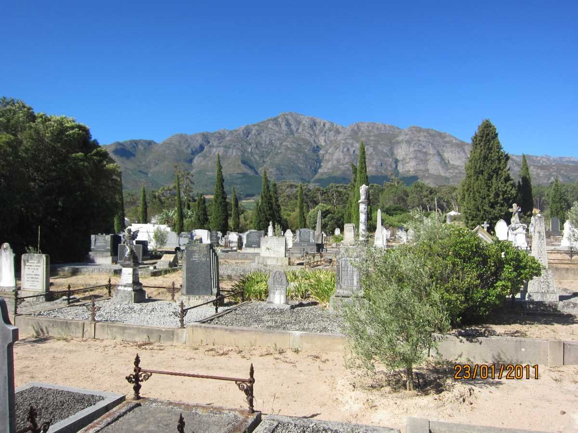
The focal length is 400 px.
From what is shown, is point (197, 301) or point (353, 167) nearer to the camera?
point (197, 301)

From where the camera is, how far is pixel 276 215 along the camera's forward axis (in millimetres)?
49219

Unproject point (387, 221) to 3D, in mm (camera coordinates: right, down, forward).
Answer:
(14316, 739, 57781)

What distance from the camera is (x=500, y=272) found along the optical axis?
29.2ft

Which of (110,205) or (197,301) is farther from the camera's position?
(110,205)

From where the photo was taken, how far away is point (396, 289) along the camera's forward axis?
5863 millimetres

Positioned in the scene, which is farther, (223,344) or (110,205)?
(110,205)

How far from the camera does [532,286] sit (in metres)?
11.4

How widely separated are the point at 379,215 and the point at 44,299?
78.4ft

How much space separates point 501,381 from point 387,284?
2274mm

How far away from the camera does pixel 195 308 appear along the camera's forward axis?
40.1 ft

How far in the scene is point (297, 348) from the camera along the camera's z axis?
27.0 ft

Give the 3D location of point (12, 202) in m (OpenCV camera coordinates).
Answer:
(-14.29, -0.71, 20.47)

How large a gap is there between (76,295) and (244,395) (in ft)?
37.0

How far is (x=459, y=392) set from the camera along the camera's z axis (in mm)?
5621

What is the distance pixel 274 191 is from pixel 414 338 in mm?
47499

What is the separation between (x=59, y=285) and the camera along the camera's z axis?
17.1 metres

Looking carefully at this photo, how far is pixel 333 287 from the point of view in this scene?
12875 millimetres

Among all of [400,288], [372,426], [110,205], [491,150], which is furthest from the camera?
[491,150]

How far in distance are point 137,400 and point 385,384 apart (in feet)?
11.9

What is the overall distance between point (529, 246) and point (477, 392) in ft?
82.1

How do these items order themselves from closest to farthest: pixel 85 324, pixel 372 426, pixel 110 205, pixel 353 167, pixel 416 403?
pixel 372 426, pixel 416 403, pixel 85 324, pixel 110 205, pixel 353 167

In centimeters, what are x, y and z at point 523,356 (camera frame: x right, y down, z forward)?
(419, 250, 707)
